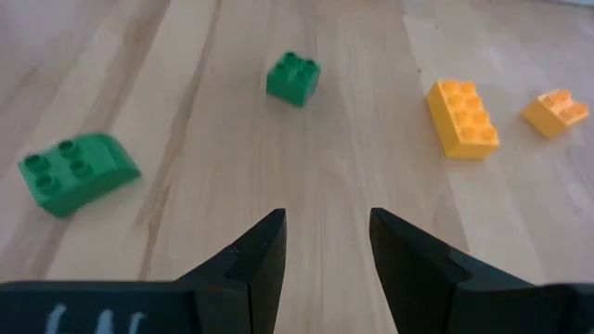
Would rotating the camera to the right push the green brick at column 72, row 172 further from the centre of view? yes
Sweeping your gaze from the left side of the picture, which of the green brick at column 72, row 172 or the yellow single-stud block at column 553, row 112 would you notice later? the yellow single-stud block
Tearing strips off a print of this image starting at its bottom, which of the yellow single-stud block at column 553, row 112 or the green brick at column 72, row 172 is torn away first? the green brick
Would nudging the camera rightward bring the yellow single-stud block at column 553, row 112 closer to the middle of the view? yes
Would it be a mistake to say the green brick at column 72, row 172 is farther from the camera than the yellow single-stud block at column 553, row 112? yes
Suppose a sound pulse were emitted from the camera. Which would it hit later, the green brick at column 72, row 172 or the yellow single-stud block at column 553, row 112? the yellow single-stud block
